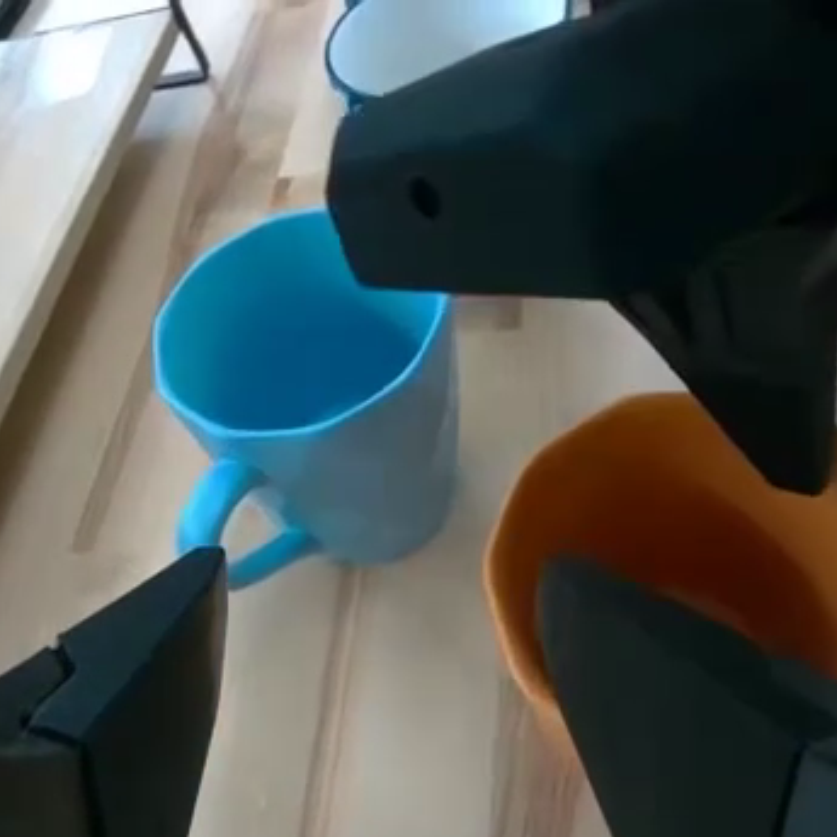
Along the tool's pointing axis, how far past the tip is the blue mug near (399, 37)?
approximately 0.231 meters
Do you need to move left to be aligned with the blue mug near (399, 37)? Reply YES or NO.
NO
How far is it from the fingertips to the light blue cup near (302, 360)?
approximately 0.187 meters
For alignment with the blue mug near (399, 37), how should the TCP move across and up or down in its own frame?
right: 0.022 meters / up: 0.099 meters
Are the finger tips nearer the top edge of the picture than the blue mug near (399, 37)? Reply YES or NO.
NO
